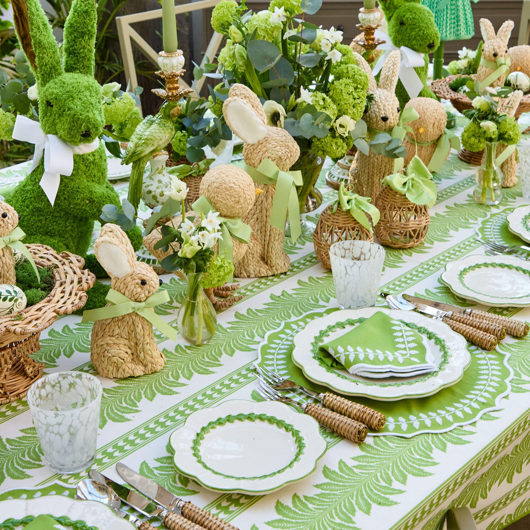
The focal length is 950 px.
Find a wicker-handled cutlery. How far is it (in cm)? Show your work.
Position in the image: (327, 400)
Edges: (255, 368), (384, 422)
Apparent size = √((384 − 255)² + (422 − 368)²) = 140 px
Actual size ≈ 20.7 cm
Distance from the camera = focal length × actual size / apparent size = 950 × 20.7 / 140 = 140.5 cm
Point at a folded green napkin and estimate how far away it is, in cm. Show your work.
Position in the image: (380, 349)
Edges: (318, 348), (431, 352)
Apparent size = √((431 − 318)² + (352 − 348)²) = 113 px
Actual size ≈ 17.7 cm
Distance from the camera = focal length × actual size / apparent size = 950 × 17.7 / 113 = 148.8 cm
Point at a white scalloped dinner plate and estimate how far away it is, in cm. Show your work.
Position in the image: (385, 387)
Edges: (293, 350), (470, 361)
Apparent size = √((470 − 293)² + (361 − 350)²) = 177 px
Actual size ≈ 27.8 cm
Distance from the camera = focal length × actual size / apparent size = 950 × 27.8 / 177 = 149.2 cm
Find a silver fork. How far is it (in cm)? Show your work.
Position in the image: (319, 414)
Edges: (258, 387), (365, 435)
Apparent size = √((365 − 258)² + (435 − 387)²) = 117 px
Actual size ≈ 17.2 cm
Distance from the camera = focal length × actual size / apparent size = 950 × 17.2 / 117 = 139.7 cm
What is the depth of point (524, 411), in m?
1.417
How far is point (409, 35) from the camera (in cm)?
222.2
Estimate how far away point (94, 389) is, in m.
1.326
